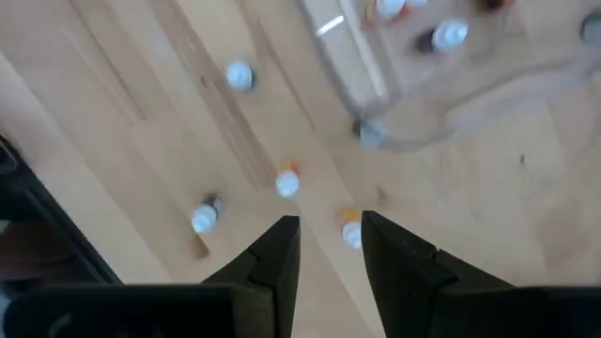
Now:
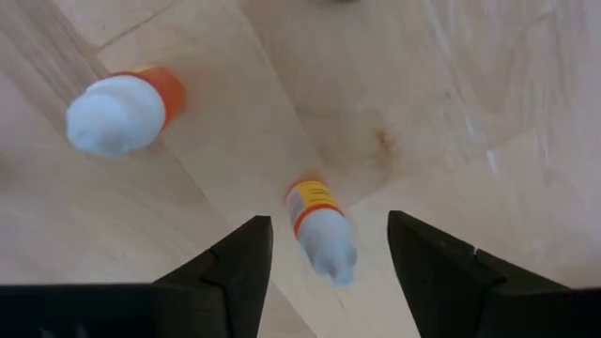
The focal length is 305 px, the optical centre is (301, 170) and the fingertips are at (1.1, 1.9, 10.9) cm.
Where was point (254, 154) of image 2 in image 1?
[324, 196]
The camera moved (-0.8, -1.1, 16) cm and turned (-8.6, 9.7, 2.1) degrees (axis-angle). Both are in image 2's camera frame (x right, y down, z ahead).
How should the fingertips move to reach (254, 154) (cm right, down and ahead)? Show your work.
Same point in image 1: (324, 196)
Lens distortion: small
Without the rotation = (324, 196) rotated by (8.6, -9.7, -2.1) degrees = (272, 150)
Disparity in x = 272 - 254 = 18 px
Pixels from centre = 272 - 301 = -29 px
Depth = (focal length * move right - pixels from centre * move ahead) / disparity = (305 * (-0.8) - (-29) * 16) / 18 = (-244 - (-464)) / 18 = 220 / 18 = 12.2 cm
Right of the camera = (x - centre x) * depth / focal length = (254 - 301) * 12.2 / 305 = -1.9 cm
Down from the camera = (y - centre y) * depth / focal length = (154 - 170) * 12.2 / 305 = -0.6 cm
From the fingertips = (right, down, depth) - fingertips = (-1.9, -0.6, 12.2) - (1.1, 1.9, 10.9) = (-3.0, -2.5, 1.3) cm
Would closing now pinch that exact spot? no
